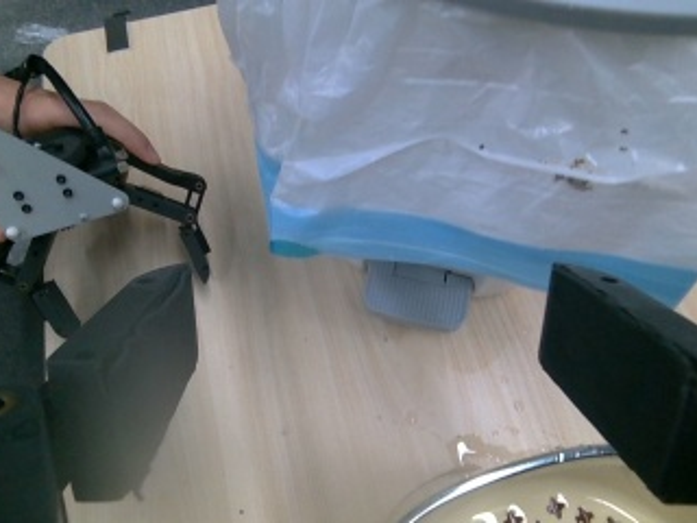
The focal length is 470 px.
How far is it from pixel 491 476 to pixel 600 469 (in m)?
0.043

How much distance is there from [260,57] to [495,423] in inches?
10.03

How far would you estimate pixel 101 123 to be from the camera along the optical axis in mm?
268

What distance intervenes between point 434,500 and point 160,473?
195 mm

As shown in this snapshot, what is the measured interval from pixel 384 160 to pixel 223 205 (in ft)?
0.771

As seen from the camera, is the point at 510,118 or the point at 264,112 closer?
the point at 510,118

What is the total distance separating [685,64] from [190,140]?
0.353m

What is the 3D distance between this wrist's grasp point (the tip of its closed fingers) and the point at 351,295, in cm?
22.6

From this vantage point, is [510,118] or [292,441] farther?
[292,441]

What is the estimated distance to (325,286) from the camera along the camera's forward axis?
340mm

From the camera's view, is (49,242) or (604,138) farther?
(49,242)

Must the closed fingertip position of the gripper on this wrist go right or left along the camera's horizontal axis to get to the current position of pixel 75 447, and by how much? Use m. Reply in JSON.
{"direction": "left", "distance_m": 0.042}

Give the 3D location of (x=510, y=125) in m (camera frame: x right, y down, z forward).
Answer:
(0.047, -0.040, 0.140)

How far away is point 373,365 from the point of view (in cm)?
31.8

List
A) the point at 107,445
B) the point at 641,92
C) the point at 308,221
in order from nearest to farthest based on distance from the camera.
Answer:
1. the point at 107,445
2. the point at 641,92
3. the point at 308,221

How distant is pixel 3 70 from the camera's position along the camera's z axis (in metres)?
1.275

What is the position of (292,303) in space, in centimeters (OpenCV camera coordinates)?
(-4.0, 3.0, 33.5)

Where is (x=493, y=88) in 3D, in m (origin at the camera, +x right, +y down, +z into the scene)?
(0.041, -0.049, 0.136)

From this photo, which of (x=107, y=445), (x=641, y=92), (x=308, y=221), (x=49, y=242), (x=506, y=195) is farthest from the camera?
(x=49, y=242)

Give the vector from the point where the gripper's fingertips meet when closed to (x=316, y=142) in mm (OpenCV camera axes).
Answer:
(-14, -48, 46)

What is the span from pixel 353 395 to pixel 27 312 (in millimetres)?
300

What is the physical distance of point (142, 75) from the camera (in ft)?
1.385

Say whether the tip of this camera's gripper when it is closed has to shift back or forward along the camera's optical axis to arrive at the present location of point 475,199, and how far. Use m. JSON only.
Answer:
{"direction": "forward", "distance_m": 0.046}

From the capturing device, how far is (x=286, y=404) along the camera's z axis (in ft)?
1.006

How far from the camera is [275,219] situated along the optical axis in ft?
0.602

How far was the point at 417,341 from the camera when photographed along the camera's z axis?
0.325 meters

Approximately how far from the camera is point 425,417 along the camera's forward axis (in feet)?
1.000
